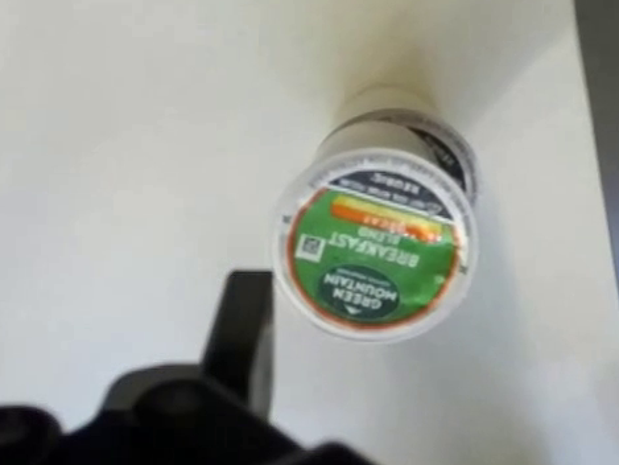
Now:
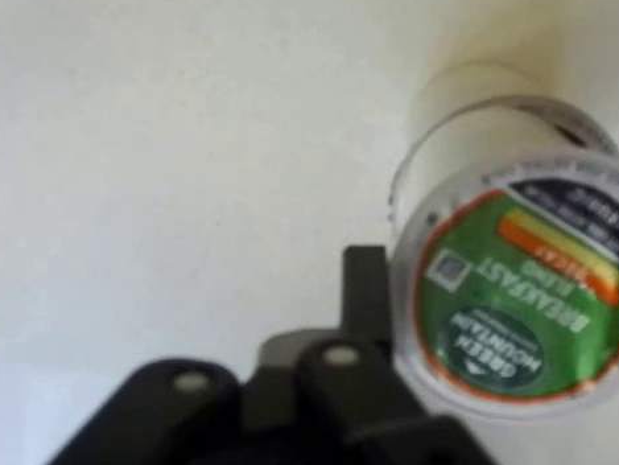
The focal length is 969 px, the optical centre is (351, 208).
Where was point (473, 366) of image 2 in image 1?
[351, 308]
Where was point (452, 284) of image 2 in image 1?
[315, 257]
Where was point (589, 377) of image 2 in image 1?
[432, 297]
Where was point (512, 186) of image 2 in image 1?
[331, 183]
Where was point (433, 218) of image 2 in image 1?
[287, 218]
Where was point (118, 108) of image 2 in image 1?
[121, 200]
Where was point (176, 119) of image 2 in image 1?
[164, 195]
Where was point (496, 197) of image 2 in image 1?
[323, 192]
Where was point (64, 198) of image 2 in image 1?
[104, 275]
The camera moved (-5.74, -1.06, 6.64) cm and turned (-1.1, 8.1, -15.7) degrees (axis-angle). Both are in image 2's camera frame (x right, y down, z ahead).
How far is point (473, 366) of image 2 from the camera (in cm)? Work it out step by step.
In image 1: (351, 308)
Lens distortion: small
Without the rotation = (351, 308) rotated by (1.1, -8.1, 15.7) degrees = (190, 268)
Shift in x = 190 - 473 = -283 px
Pixels from centre = 190 - 351 = -161 px
Depth = (focal length * move right - pixels from centre * move ahead) / shift = (969 * (-5.74) - (-161) * 6.64) / (-283) = (-5562.06 - (-1069.04)) / (-283) = -4493.02 / (-283) = 15.9 cm
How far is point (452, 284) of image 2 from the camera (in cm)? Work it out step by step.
In image 1: (315, 257)
Lens distortion: small
Without the rotation = (315, 257) rotated by (1.1, -8.1, 15.7) degrees = (168, 209)
Shift in x = 168 - 452 = -284 px
Pixels from centre = 168 - 351 = -183 px
Depth = (focal length * move right - pixels from centre * move ahead) / shift = (969 * (-5.74) - (-183) * 6.64) / (-284) = (-5562.06 - (-1215.12)) / (-284) = -4346.94 / (-284) = 15.3 cm
